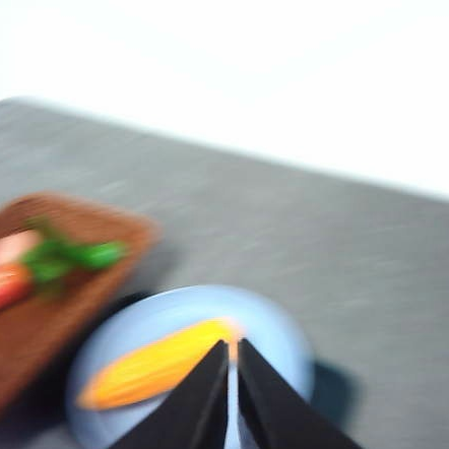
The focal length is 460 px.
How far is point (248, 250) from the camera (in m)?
0.596
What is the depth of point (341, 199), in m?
0.692
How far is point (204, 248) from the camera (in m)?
0.597
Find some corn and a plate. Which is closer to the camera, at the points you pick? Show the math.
Corn: pixel (151, 370), depth: about 39.1 cm
Plate: pixel (163, 314), depth: about 47.4 cm
Depths: 39.1 < 47.4
Answer: corn
